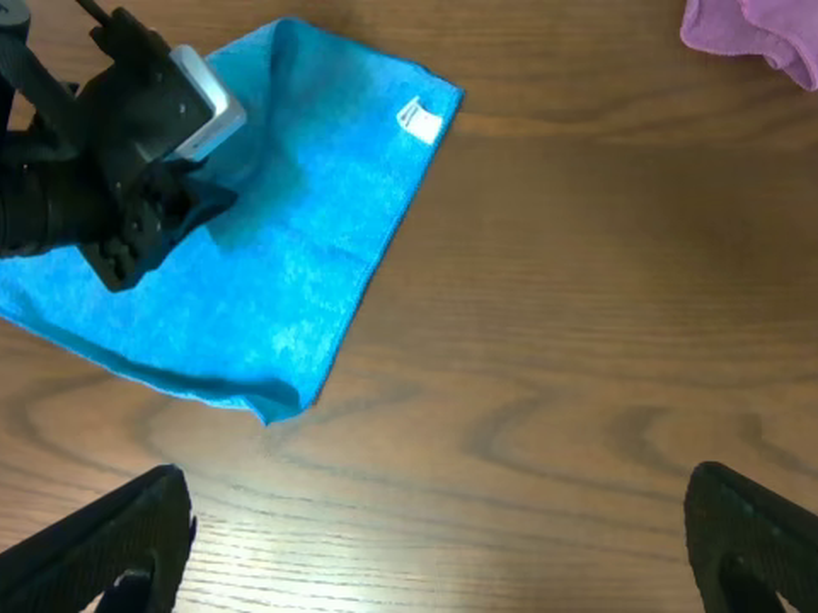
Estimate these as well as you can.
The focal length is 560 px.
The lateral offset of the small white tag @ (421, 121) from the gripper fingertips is 8 mm to the left.
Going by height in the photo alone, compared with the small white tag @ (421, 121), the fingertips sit lower.
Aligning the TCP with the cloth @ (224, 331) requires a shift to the left.
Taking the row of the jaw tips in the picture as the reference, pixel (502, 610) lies below it.
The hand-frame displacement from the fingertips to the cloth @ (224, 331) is 146 mm to the left, 107 mm down and 271 mm forward.
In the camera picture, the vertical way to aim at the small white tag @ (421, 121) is up.
